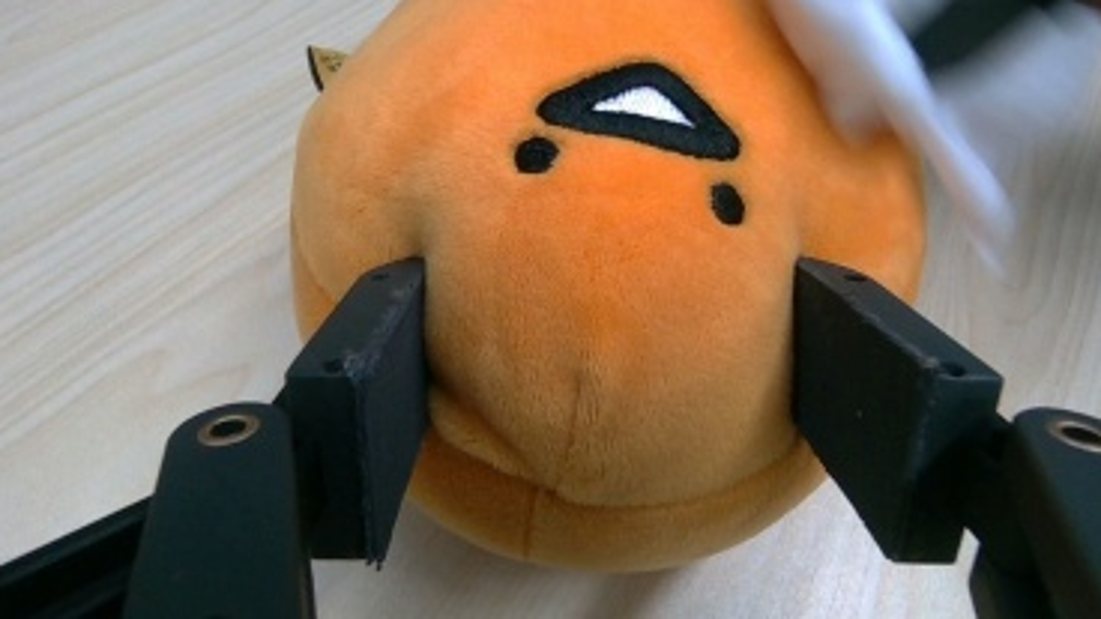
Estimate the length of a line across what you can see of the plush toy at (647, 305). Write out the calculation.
Physical size ≈ 9.6 cm
Opposite edges: (404, 2), (803, 499)
Size in pixels = sqrt((803 - 404)^2 + (499 - 2)^2) = 637 px
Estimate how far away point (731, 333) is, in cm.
7.9
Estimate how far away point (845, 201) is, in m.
0.095
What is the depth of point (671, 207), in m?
0.080
